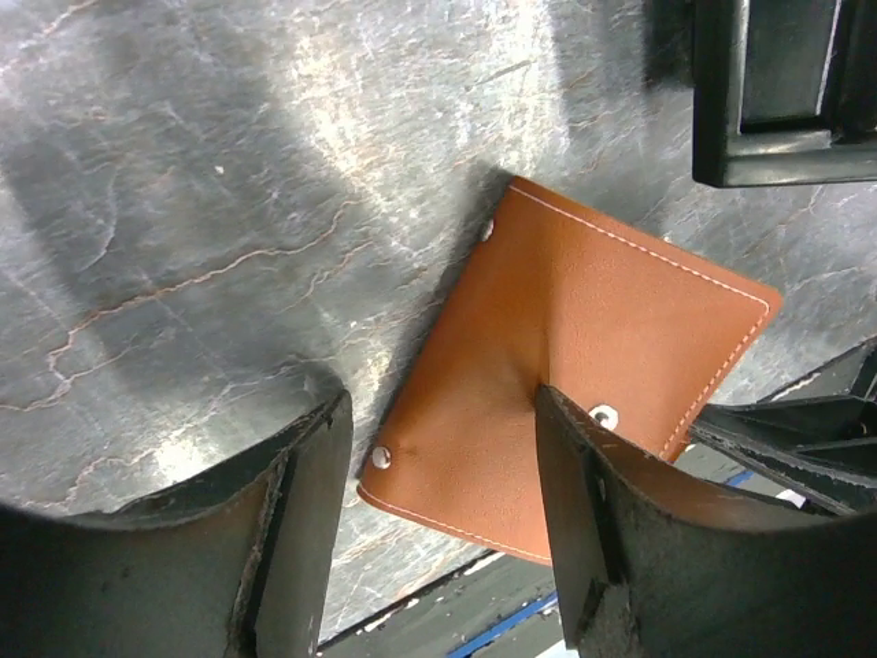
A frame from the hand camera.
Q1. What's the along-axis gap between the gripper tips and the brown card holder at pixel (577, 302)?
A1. Roughly 1.7 cm.

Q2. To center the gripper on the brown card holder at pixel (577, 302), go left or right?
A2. From what I can see, right.

